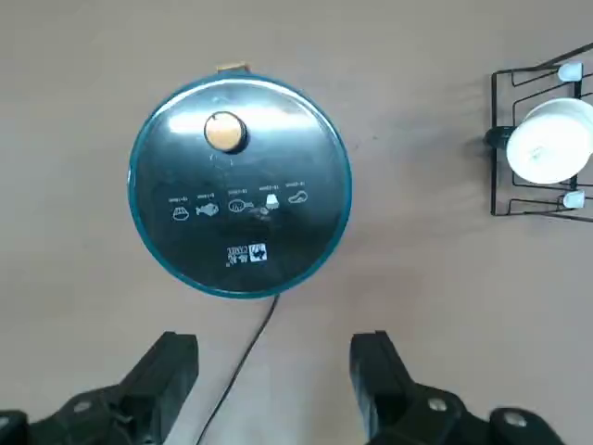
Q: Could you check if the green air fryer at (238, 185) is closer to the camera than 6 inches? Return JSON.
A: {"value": false}
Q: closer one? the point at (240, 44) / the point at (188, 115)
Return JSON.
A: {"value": "point at (188, 115)"}
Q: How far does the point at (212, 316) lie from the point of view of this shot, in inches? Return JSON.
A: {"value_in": 25}
